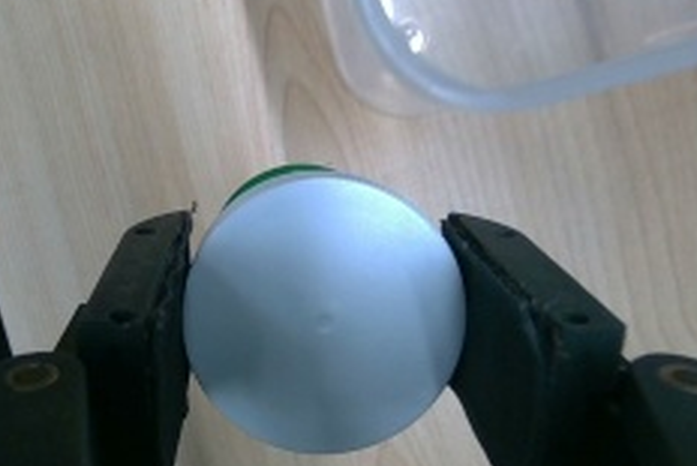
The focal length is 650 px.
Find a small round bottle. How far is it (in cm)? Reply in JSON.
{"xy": [322, 326], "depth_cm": 8.9}
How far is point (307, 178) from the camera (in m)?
0.089
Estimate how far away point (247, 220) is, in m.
0.088
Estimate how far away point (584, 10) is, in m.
0.245
